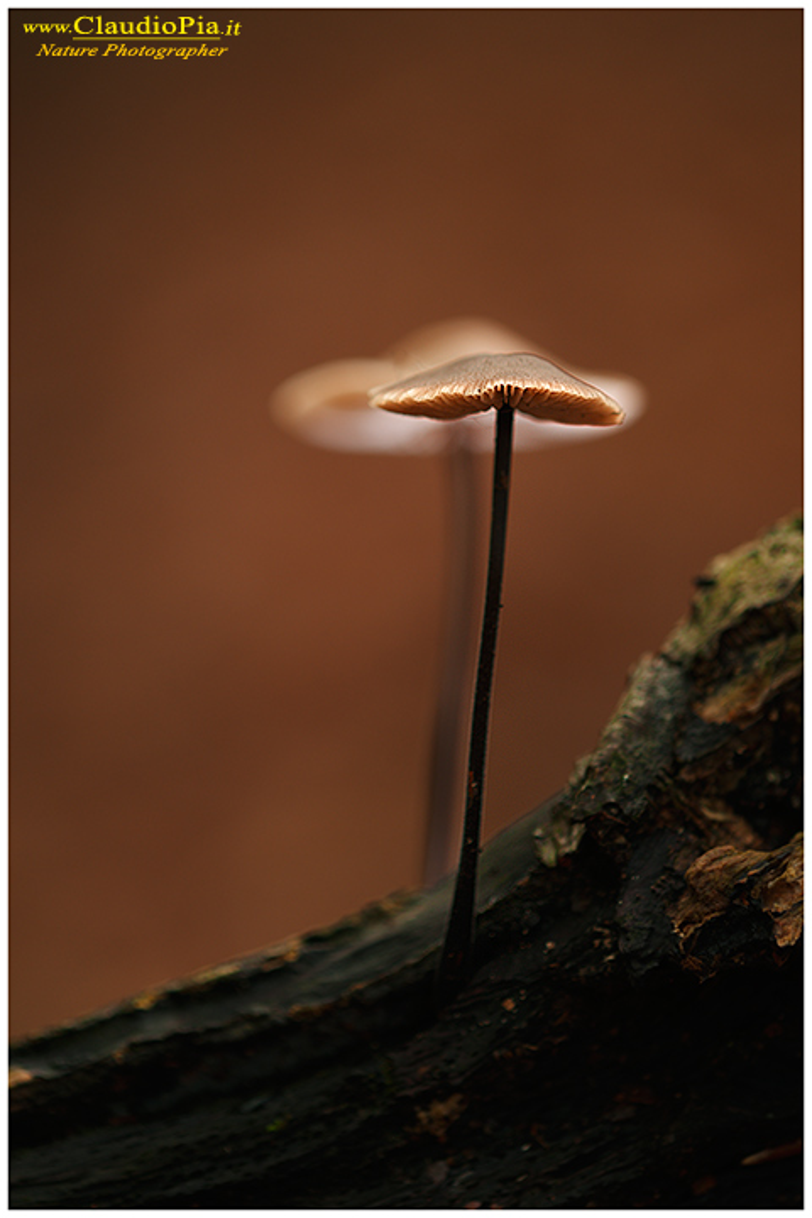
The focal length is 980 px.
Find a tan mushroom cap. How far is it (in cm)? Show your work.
Pixel: (498, 389)
Edge pixels: (373, 389), (616, 403)
Apparent size = √((616 - 373)² + (403 - 389)²) = 243 px
Actual size ≈ 2.7 cm
Distance from the camera = focal length × actual size / apparent size = 980 × 2.7 / 243 = 10.9 cm
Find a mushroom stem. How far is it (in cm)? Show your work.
Pixel: (481, 721)
Edge pixels: (445, 1000), (506, 391)
Apparent size = √((506 - 445)² + (1000 - 391)²) = 612 px
Actual size ≈ 7.6 cm
Distance from the camera = focal length × actual size / apparent size = 980 × 7.6 / 612 = 12.2 cm
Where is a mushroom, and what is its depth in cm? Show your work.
Pixel: (462, 403)
Edge pixels: (452, 997), (503, 357)
Apparent size = √((503 - 452)² + (997 - 357)²) = 642 px
Actual size ≈ 7.2 cm
Distance from the camera = focal length × actual size / apparent size = 980 × 7.2 / 642 = 11.0 cm
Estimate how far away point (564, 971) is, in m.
0.125
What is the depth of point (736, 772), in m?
0.135
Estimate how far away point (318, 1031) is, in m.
0.138
